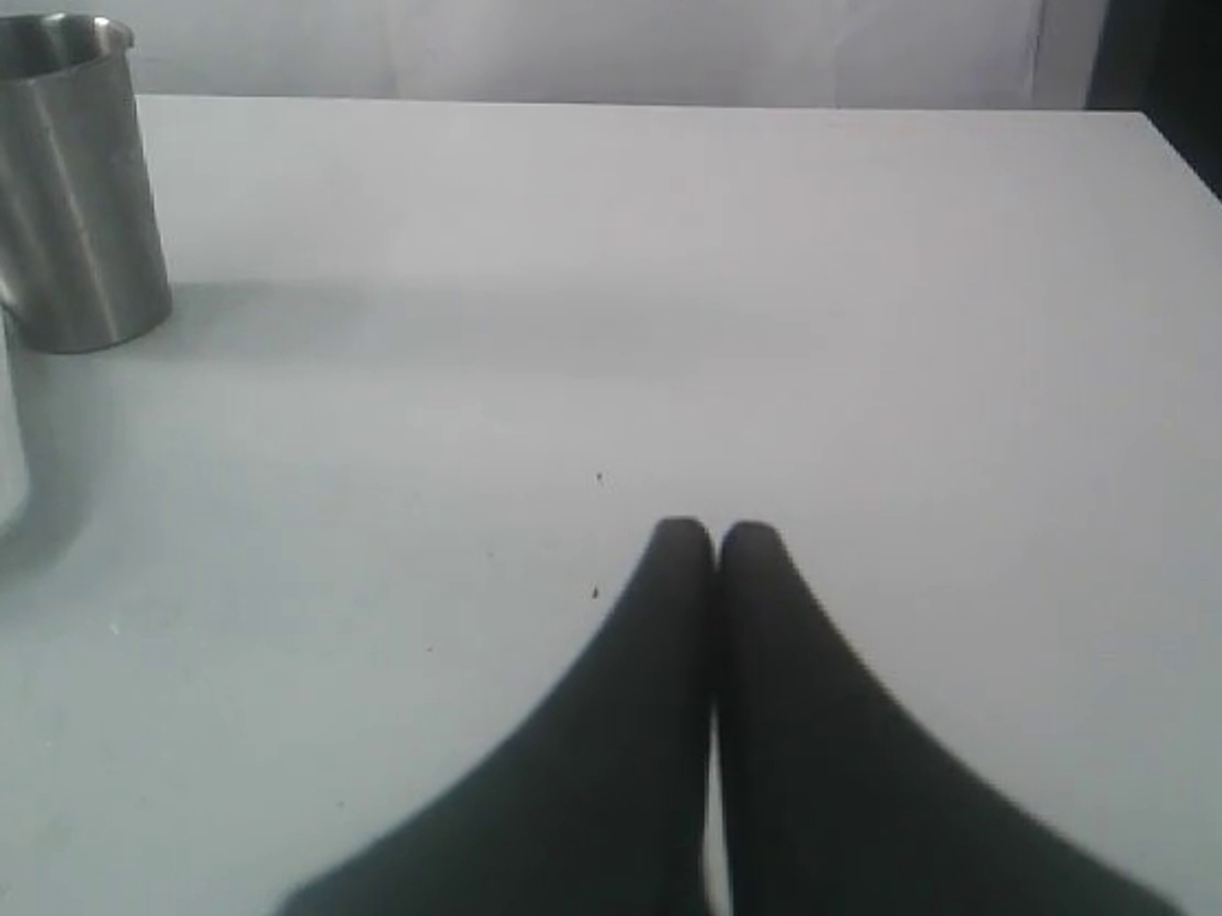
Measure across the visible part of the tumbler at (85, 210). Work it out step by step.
Physical span ~ 14.0 cm
Edge pixels: (85, 16), (85, 351)
Span in pixels = 351 - 16 = 335 px
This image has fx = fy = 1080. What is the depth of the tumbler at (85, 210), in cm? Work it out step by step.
Distance = focal length * physical span / span in pixels = 1080 * 14.0 / 335 = 45.1 cm
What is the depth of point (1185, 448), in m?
0.423
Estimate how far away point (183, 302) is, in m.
0.501
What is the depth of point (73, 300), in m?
0.451
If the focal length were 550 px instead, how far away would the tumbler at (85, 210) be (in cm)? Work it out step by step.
Distance = focal length * physical span / span in pixels = 550 * 14.0 / 335 = 23.0 cm
